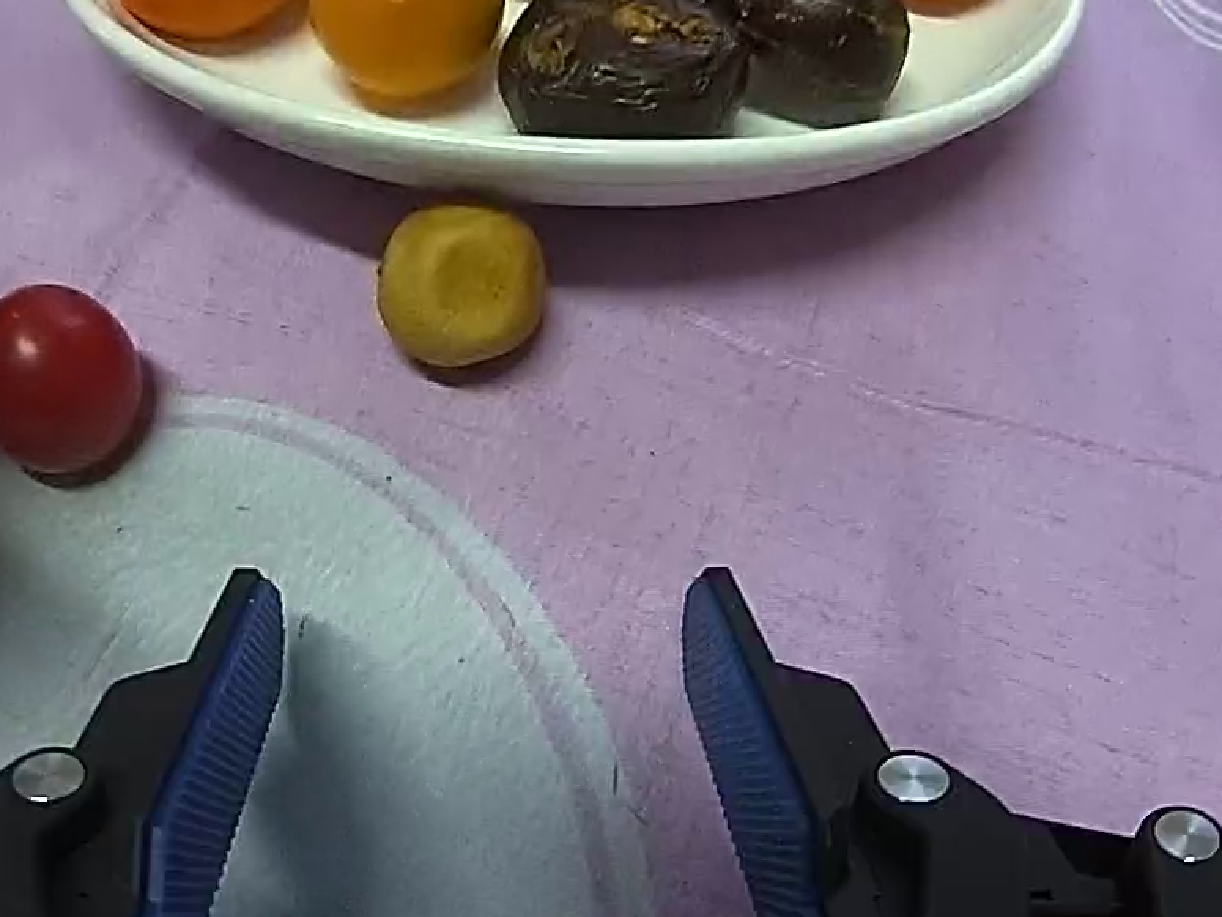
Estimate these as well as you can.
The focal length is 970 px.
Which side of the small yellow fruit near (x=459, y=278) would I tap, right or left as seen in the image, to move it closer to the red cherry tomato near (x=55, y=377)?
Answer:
right
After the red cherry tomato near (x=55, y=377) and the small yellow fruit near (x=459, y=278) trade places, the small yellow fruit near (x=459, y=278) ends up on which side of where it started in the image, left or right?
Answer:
left
